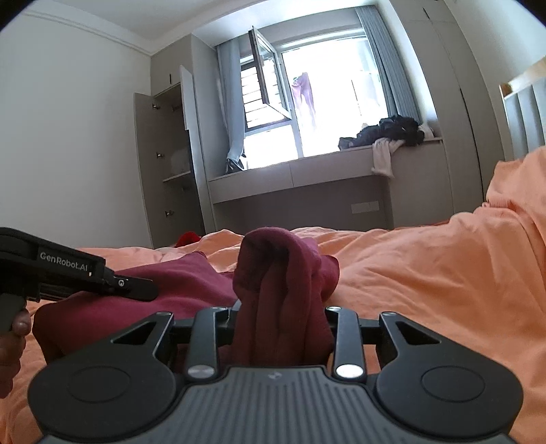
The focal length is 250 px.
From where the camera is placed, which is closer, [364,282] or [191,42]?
[364,282]

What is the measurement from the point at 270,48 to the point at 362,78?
40.42 inches

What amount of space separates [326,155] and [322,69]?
4.572ft

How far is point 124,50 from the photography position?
164.5cm

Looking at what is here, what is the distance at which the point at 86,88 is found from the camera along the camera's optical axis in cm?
135.6

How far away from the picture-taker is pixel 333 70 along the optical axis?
2.261 m

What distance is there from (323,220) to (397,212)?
30.39 inches

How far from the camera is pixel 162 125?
2208 mm

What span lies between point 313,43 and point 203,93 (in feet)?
4.348

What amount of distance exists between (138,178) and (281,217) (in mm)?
1361

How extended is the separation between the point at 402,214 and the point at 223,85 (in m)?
2.147

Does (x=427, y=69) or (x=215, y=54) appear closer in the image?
(x=427, y=69)

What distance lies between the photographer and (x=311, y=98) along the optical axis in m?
2.398

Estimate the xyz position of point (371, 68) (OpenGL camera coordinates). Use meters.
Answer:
(1.033, 1.793, -2.119)

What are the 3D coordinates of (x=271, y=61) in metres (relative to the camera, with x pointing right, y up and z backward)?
(-0.038, 1.848, -2.201)

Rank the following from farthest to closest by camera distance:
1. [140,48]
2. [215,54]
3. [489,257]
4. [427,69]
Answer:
1. [215,54]
2. [140,48]
3. [427,69]
4. [489,257]

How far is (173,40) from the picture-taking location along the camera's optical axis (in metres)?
1.876

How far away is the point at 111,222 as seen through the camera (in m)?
1.681

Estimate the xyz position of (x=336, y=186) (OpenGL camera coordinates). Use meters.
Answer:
(0.544, 0.443, -2.164)

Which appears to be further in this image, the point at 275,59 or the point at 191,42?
the point at 275,59

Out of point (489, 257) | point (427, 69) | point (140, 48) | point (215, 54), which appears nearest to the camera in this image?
point (489, 257)

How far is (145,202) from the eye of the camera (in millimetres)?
2014

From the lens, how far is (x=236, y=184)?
1.969 m
